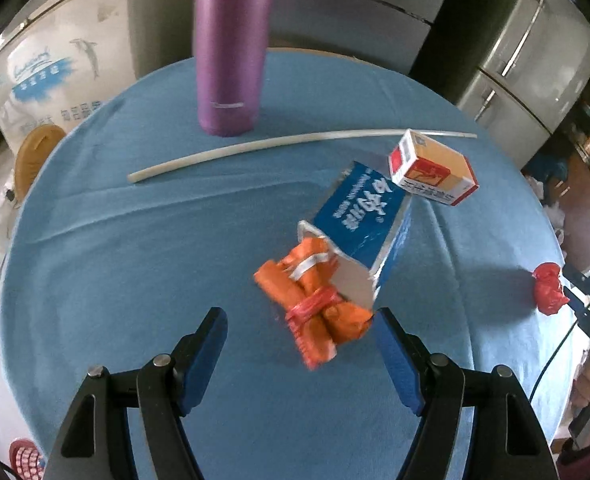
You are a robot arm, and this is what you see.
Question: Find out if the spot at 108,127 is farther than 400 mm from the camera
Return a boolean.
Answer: false

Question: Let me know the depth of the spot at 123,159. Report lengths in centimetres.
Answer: 18.5 cm

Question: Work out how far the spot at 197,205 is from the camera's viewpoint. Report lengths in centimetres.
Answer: 17.5 cm

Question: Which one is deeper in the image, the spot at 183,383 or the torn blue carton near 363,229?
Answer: the torn blue carton near 363,229

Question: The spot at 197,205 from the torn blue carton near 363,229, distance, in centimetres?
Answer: 12.1 cm

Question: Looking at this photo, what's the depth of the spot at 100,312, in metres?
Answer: 0.121 m

